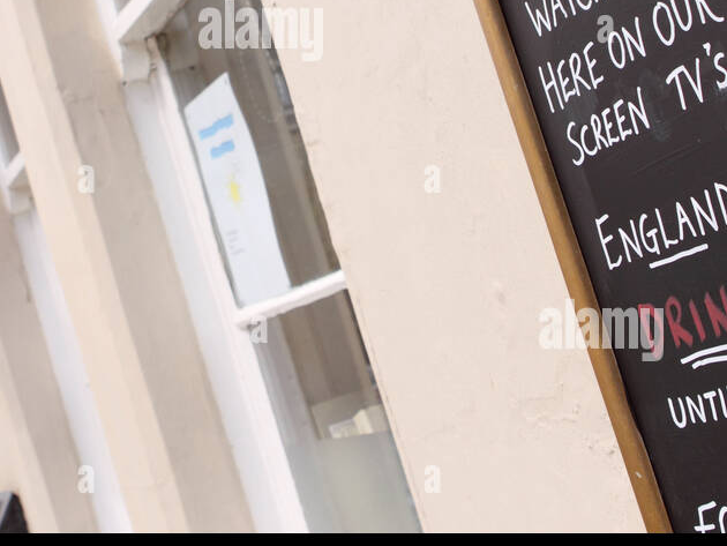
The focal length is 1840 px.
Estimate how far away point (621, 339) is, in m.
1.97
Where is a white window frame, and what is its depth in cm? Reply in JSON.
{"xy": [16, 189], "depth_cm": 390.0}
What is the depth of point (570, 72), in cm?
196.8
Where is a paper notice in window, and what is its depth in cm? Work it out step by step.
Pixel: (237, 193)
Edge pixels: (210, 85), (264, 296)
Size in pixels = sqrt((264 - 210)**2 + (296 - 85)**2) = 218 px
Physical size ~ 32.7 cm
Depth = focal length * physical size / size in pixels = 1840 * 32.7 / 218 = 276.0 cm
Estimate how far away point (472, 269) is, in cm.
213.6
